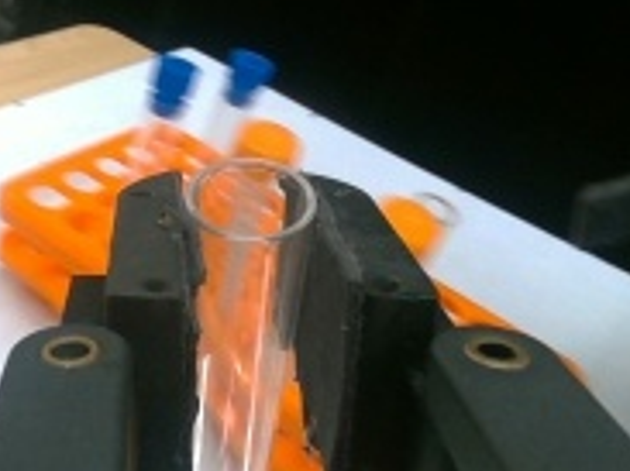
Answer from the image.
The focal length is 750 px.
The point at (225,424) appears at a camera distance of 99mm.
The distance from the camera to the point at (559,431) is 67mm.
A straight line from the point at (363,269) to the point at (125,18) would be 1460mm long.
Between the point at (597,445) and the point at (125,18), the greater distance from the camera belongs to the point at (125,18).
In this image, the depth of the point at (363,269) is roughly 86mm.
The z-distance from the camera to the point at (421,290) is 83mm.
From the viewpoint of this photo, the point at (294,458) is 283mm away.
